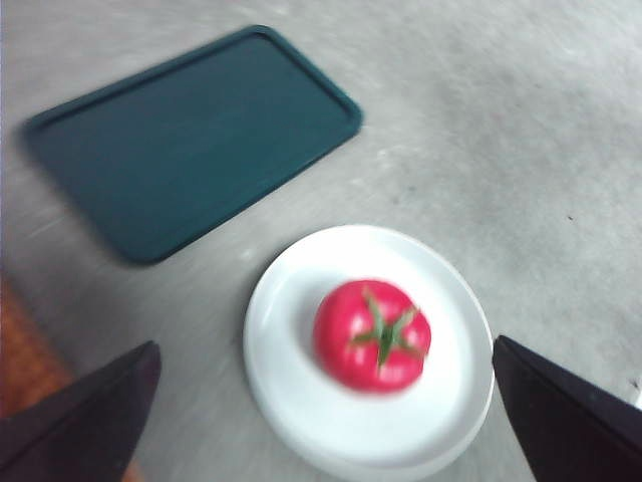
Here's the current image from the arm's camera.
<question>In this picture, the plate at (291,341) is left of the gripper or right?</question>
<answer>Left.</answer>
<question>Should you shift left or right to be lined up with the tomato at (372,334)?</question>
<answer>Right.</answer>
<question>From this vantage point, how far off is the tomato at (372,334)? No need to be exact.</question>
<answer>Around 0.29 m.</answer>
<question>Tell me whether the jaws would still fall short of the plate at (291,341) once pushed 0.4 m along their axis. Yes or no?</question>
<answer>No.</answer>
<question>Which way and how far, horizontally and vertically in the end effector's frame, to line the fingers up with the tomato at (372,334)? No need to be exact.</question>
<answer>Right: 0.03 m, down: 0.09 m.</answer>
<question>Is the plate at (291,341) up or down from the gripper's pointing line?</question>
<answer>Down.</answer>
